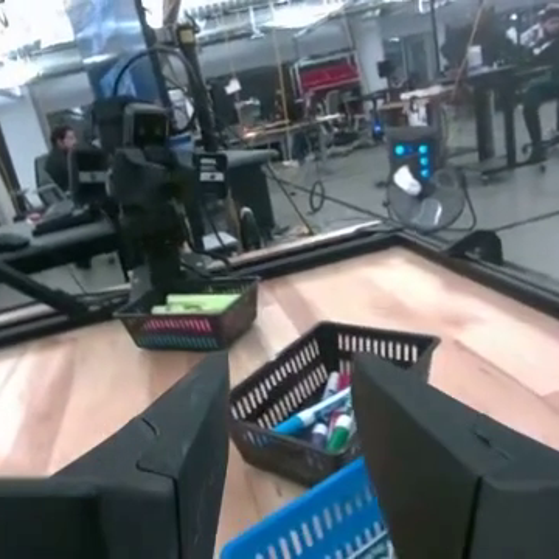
Operator: From the wrist camera, does the blue tray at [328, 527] show up left or right of the gripper?
Robot: Relative to the gripper, the blue tray is on the right.
Operator: What is the remaining forward travel for the fingers to reach the blue tray? A rough figure will do.
Robot: The approach depth from the fingertips to the blue tray is about 10 centimeters.
Operator: For alignment with the blue tray, how much vertical motion in the tool frame does the gripper need? A rough figure will do.
Robot: Viewed through the wrist-mounted camera, the blue tray is displaced vertically from the gripper's boresight by 15 centimeters down.
